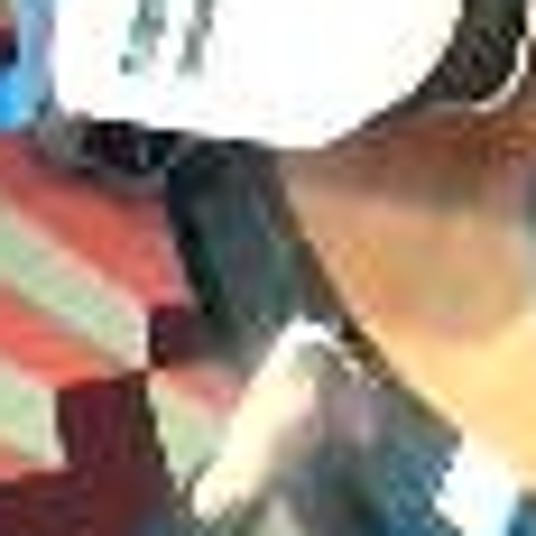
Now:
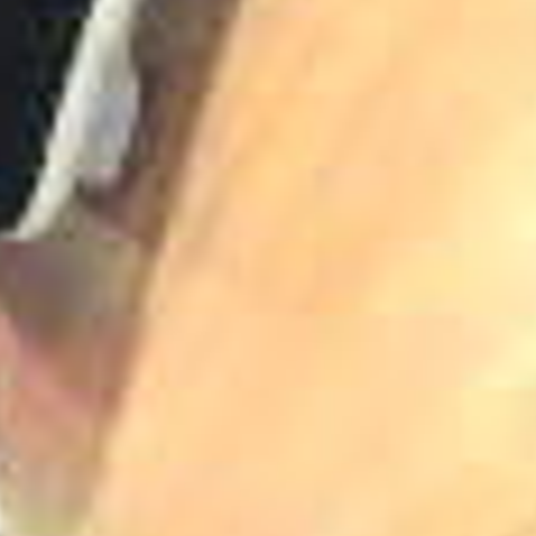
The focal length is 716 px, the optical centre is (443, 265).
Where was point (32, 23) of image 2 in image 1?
out of view
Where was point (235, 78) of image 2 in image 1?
out of view
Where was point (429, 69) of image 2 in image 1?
out of view
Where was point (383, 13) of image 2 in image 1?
out of view
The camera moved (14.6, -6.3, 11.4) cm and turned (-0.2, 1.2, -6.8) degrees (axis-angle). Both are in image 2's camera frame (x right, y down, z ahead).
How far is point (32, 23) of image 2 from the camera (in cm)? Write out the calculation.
In image 1: out of view, so can't triangulate
Estimated depth ≈ 16.7 cm
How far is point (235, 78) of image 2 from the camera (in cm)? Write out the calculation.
In image 1: out of view, so can't triangulate
Estimated depth ≈ 18.9 cm
